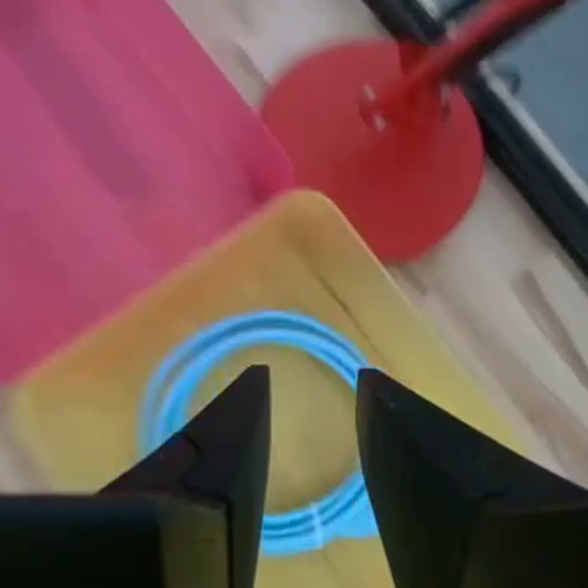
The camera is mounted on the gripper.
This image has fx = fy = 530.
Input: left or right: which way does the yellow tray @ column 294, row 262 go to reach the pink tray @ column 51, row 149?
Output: left
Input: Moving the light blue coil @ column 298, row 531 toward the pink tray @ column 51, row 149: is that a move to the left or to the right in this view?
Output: left
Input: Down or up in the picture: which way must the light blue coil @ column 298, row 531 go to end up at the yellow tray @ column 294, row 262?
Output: up
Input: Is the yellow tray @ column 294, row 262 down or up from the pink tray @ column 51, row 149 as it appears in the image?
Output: down
